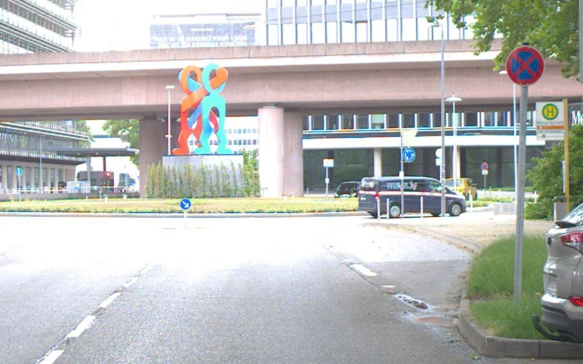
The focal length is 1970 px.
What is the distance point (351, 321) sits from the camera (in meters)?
22.3

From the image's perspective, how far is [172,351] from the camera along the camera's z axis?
18185 mm

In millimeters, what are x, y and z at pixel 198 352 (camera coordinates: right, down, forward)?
(-858, 1558, 18105)

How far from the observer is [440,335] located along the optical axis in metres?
20.1

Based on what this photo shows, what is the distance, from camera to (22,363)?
17.0m

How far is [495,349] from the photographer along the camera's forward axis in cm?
1773

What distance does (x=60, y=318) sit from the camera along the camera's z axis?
22449 millimetres

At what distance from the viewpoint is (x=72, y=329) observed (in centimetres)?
2048

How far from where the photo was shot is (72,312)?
23534 mm

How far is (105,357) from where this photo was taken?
17.5m
